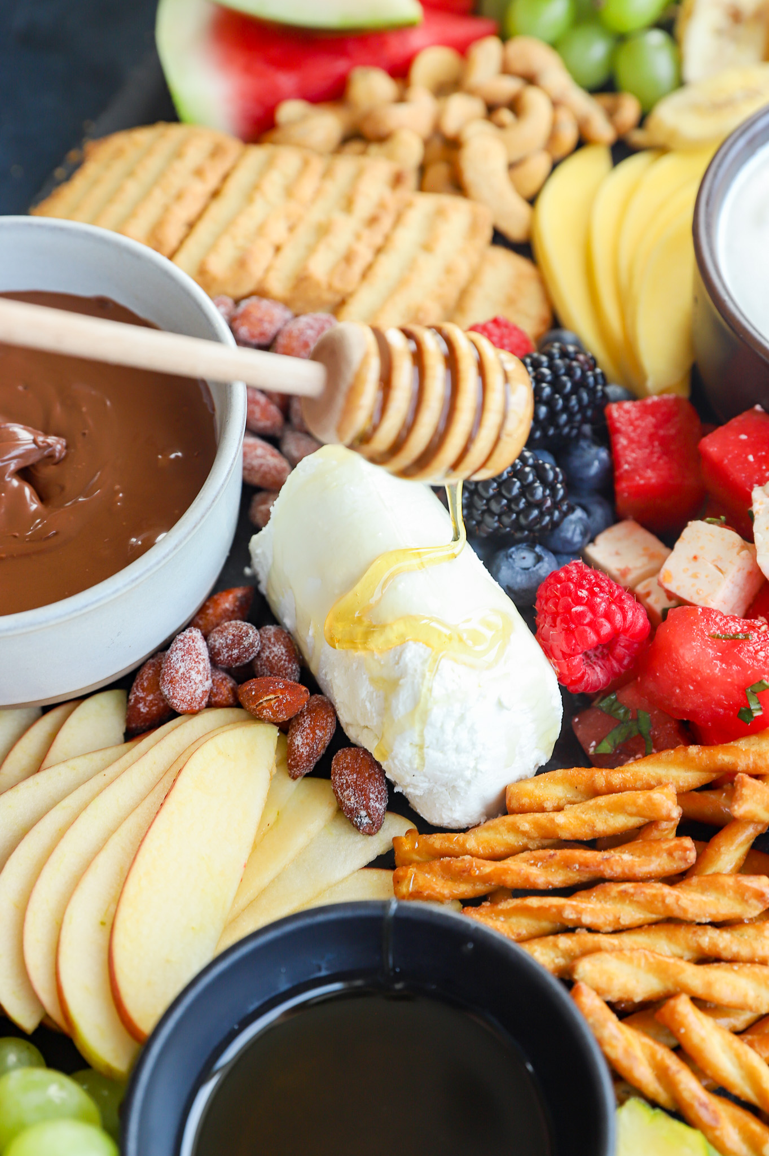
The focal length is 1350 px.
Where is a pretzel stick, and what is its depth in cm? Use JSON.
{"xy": [540, 870], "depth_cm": 29.1}
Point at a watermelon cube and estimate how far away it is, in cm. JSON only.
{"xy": [656, 462], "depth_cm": 35.2}
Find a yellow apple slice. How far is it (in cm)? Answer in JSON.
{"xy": [95, 937], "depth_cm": 28.4}
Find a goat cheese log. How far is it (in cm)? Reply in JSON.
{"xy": [376, 634], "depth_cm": 30.2}
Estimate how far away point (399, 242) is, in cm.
39.3
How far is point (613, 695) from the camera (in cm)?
33.1
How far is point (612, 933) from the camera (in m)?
0.29
